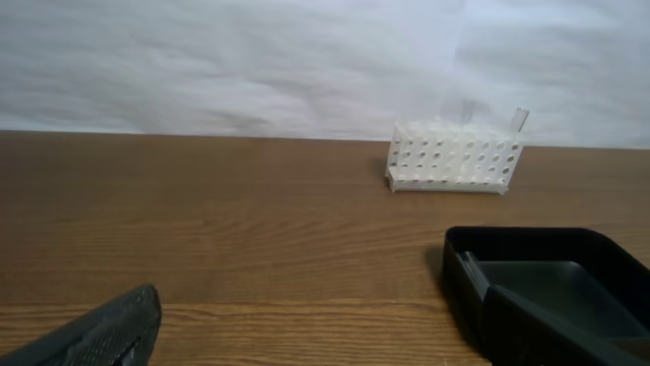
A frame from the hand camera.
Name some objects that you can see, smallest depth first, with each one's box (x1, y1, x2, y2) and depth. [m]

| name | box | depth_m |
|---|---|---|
| black plastic tray | [443, 227, 650, 365] | 0.330 |
| white test tube rack | [386, 109, 528, 195] | 0.467 |

